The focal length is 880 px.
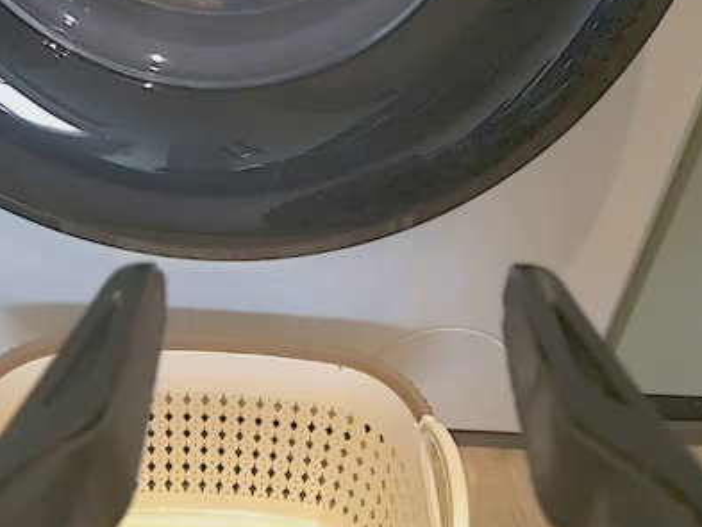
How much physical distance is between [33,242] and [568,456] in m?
0.543

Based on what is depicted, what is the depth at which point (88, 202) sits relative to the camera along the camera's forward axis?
496 millimetres

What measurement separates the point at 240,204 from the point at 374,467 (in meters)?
0.227

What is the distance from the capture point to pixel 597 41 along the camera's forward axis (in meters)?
0.425

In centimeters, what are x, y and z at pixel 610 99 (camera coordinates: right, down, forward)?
(15.0, -9.4, 50.1)

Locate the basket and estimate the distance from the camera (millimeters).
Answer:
(250, 418), 632 millimeters

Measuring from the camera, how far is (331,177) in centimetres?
48.4

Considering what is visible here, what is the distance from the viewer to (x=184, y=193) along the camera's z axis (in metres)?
0.492

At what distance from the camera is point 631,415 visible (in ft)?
0.256

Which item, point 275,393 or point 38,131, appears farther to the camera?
point 275,393

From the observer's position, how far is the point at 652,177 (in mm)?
542

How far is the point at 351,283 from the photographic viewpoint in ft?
1.964

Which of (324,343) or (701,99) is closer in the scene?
(701,99)

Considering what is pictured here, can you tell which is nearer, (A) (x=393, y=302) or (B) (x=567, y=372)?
(B) (x=567, y=372)

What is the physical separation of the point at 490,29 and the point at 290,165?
13.2cm

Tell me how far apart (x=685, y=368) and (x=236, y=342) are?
0.334 metres

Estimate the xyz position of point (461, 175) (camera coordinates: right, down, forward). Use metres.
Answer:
(0.061, -0.047, 0.477)

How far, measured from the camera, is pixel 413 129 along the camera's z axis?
1.527 feet
